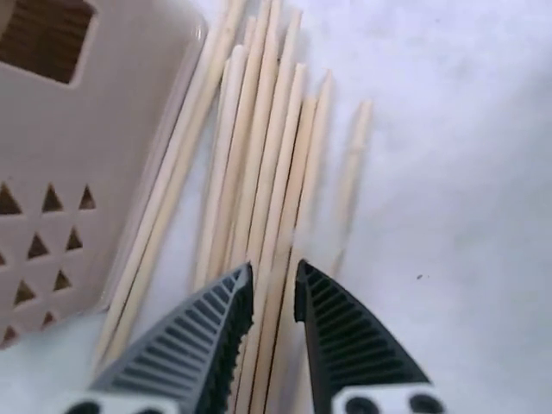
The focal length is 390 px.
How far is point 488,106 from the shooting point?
141 mm

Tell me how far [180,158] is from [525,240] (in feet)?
0.45

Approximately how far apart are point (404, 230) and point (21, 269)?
131 mm

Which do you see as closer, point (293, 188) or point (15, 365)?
point (293, 188)

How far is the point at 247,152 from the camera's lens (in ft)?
0.54

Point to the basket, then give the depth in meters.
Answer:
(78,129), 0.121 meters

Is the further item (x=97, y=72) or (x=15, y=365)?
(x=15, y=365)

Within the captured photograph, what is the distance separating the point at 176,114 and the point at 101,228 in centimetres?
5.7

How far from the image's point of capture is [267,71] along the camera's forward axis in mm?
160

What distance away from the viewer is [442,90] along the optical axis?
145 millimetres

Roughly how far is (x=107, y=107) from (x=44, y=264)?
0.06 meters

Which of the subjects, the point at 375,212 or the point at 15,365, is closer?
the point at 375,212

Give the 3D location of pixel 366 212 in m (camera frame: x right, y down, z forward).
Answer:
(0.035, 0.002, 0.152)

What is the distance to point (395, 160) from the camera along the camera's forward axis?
0.15m

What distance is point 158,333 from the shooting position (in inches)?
3.82

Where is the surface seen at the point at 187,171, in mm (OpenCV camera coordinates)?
(-39, -16, 171)

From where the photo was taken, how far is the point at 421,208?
0.15 metres

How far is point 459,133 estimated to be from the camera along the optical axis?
5.64 inches
